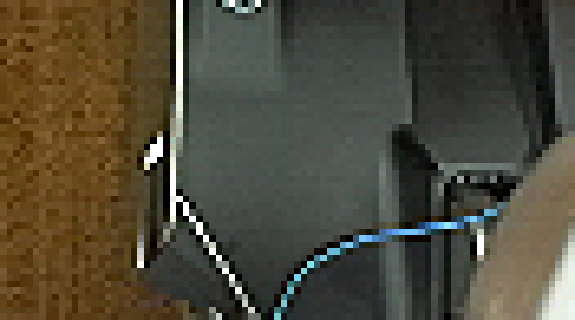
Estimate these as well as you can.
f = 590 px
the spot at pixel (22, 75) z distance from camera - 29.4 inches.
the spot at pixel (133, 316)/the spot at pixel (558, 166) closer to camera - The spot at pixel (558, 166).
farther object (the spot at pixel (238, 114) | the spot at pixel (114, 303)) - The spot at pixel (114, 303).
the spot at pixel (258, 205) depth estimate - 20.2 inches.
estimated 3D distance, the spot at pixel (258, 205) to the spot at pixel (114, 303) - 13.9 inches.
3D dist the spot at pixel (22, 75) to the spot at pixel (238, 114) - 14.2 inches.
